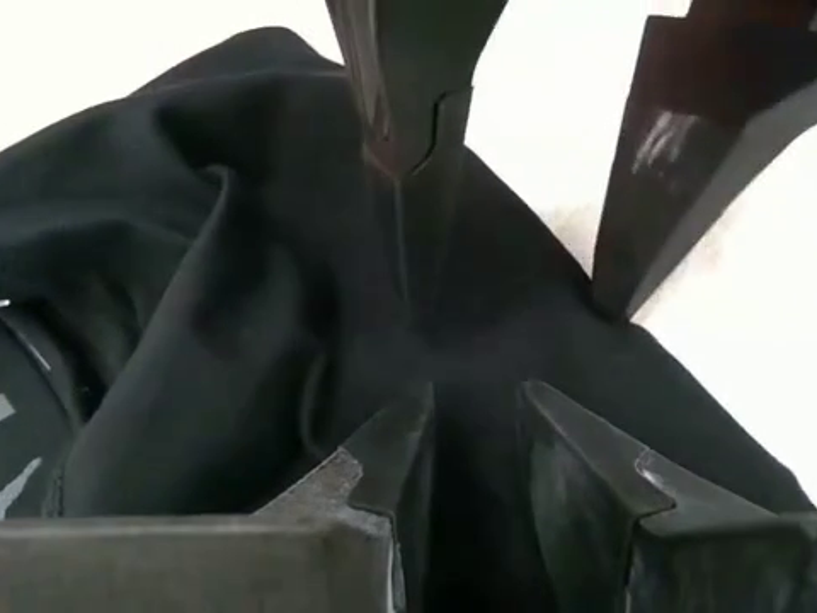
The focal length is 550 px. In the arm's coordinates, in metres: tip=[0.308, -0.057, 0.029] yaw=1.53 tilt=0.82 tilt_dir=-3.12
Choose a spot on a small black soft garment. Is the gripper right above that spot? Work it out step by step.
Small black soft garment: pixel (167, 227)
Spot straight below the gripper: (473, 425)
Error right in the picture ≈ -0.076 m
Error up in the picture ≈ 0.050 m
Picture right, in the arm's axes = (cos(yaw), sin(yaw)) = (cos(1.53), sin(1.53)) = (0.041, 0.999)
Picture up, in the arm's axes = (-sin(yaw), cos(yaw)) = (-0.999, 0.041)
Move = error right * picture right + error up * picture up = -0.076 * (0.041, 0.999) + 0.050 * (-0.999, 0.041) = (-0.053, -0.074) m
New position = tip + move = (0.308, -0.057) + (-0.053, -0.074) = (0.255, -0.131) m
Distance to move = sqrt((-0.053)^2 + (-0.074)^2) = 0.091 m
Lined up (within 0.02 m)? 0.091 >= 0.02, so no
